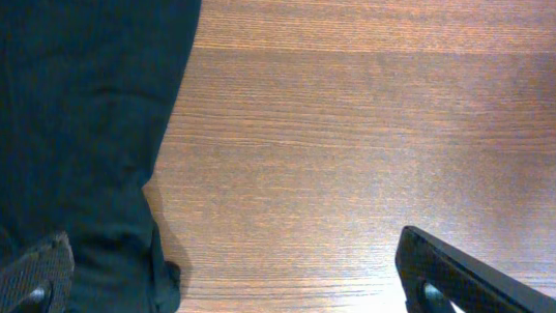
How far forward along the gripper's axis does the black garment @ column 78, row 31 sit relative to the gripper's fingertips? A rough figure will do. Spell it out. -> Twelve inches.
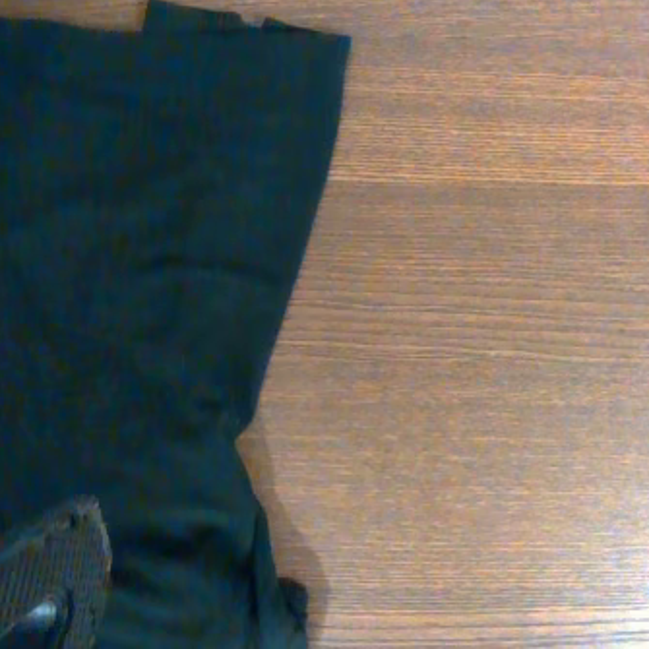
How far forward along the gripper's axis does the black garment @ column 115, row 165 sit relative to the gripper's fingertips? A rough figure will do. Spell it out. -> Twelve inches.
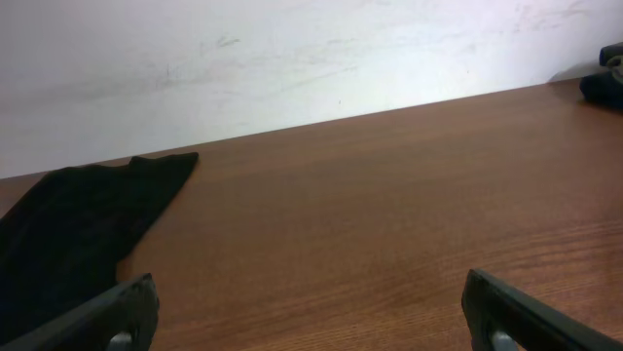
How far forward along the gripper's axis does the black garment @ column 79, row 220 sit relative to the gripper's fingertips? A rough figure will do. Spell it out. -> Eleven inches.
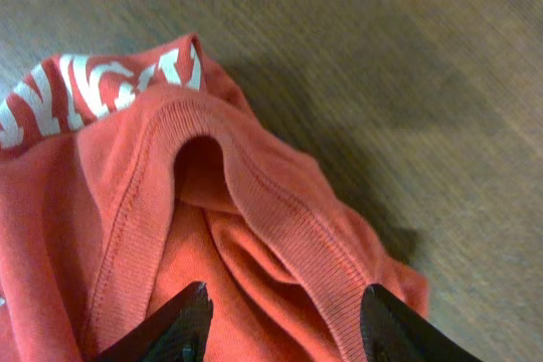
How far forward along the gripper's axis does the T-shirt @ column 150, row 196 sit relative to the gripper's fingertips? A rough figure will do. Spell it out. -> One inch.
